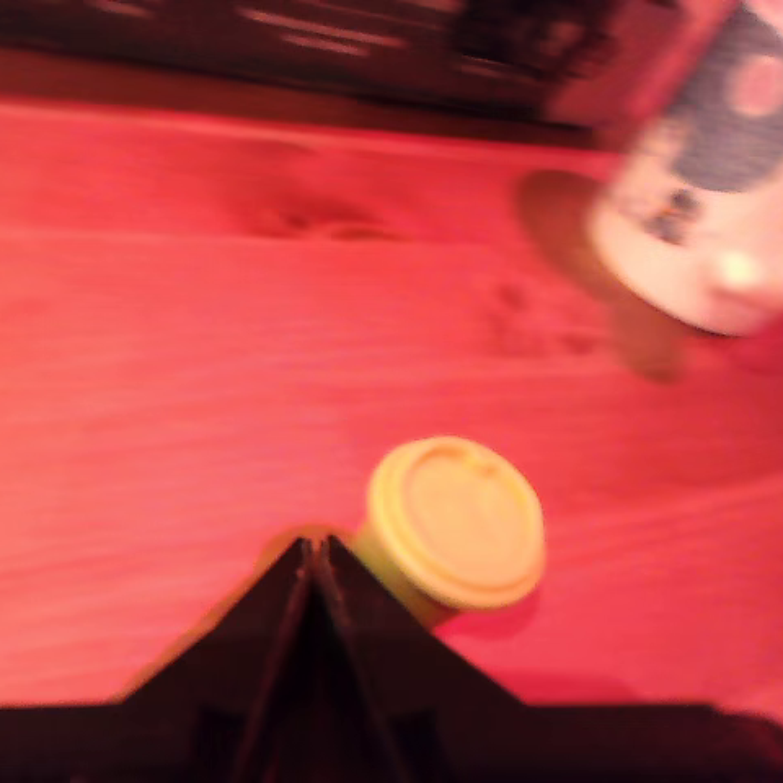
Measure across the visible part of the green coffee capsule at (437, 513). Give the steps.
Actual size ≈ 3.0 cm
Edge pixels: (384, 459), (520, 599)
Size in the image = sqrt((520 - 384)^2 + (599 - 459)^2) = 195 px
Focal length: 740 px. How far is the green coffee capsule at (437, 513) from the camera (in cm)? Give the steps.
Depth = focal length * actual size / size in the image = 740 * 3.0 / 195 = 11.4 cm
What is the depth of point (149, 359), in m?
0.161
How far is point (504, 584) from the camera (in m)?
0.110
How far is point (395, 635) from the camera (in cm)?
9.4
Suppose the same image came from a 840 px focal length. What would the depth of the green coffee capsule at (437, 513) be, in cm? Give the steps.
Depth = focal length * actual size / size in the image = 840 * 3.0 / 195 = 12.9 cm
